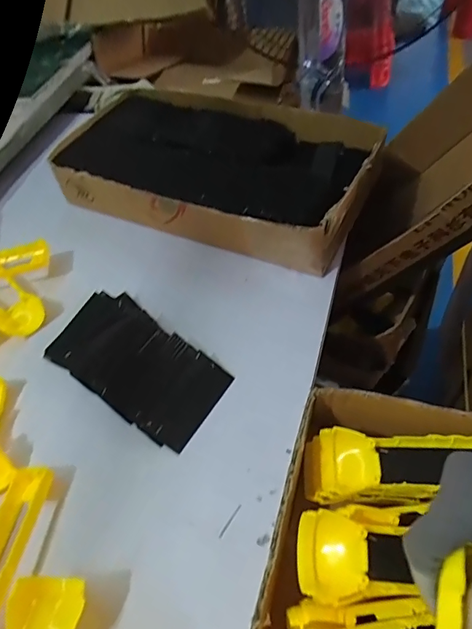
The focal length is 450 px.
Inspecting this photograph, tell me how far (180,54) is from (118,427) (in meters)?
0.843

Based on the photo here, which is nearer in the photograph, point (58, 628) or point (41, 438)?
point (58, 628)

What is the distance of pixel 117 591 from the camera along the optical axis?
346 millimetres

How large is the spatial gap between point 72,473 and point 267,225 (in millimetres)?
310

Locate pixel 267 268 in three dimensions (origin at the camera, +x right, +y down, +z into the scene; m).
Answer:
(0.038, -0.055, 0.537)

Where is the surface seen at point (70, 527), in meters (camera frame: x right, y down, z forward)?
(-0.139, 0.180, 0.378)

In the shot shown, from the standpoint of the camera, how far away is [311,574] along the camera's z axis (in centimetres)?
30.0

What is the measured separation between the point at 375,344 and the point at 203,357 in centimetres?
29.6

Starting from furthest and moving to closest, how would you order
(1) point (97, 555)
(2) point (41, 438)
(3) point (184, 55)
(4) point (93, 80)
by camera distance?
(3) point (184, 55), (4) point (93, 80), (2) point (41, 438), (1) point (97, 555)

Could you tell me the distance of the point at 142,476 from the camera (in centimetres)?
39.9

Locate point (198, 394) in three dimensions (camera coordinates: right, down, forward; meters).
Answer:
(-0.037, 0.078, 0.439)

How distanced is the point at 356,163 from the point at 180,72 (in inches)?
22.83

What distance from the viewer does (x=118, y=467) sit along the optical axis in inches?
15.90

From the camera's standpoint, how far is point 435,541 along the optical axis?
23.5 centimetres

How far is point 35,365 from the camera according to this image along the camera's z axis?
0.483m

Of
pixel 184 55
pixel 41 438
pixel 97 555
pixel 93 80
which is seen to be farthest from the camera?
pixel 184 55

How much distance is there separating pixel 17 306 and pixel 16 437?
0.165 meters

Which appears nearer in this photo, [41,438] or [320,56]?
[41,438]

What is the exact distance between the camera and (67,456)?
0.421 meters

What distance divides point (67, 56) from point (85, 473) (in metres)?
0.794

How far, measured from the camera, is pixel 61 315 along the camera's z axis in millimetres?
529

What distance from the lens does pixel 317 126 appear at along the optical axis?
2.024ft

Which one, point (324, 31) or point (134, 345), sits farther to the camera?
point (324, 31)
